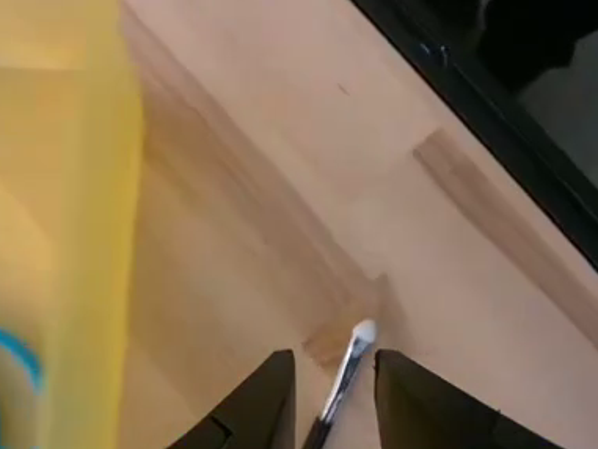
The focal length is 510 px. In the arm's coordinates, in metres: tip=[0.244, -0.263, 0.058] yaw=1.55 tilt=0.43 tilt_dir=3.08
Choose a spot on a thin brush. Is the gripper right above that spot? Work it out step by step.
Thin brush: pixel (358, 335)
Spot straight below the gripper: (317, 351)
Gap right in the picture ≈ 0.015 m
Gap up in the picture ≈ 0.005 m
Picture right, in the arm's axes = (cos(yaw), sin(yaw)) = (cos(1.55), sin(1.55)) = (0.021, 1.000)
Picture up, in the arm's axes = (-sin(yaw), cos(yaw)) = (-1.000, 0.021)
Move = gap right · picture right + gap up · picture up = 0.015 · (0.021, 1.000) + 0.005 · (-1.000, 0.021) = (-0.005, 0.015) m
Goal = tip + move = (0.244, -0.263) + (-0.005, 0.015) = (0.239, -0.248) m
Distance to move = √((-0.005)² + 0.015²) = 0.016 m
Lined up (within 0.02 m)? 0.016 < 0.02, so yes
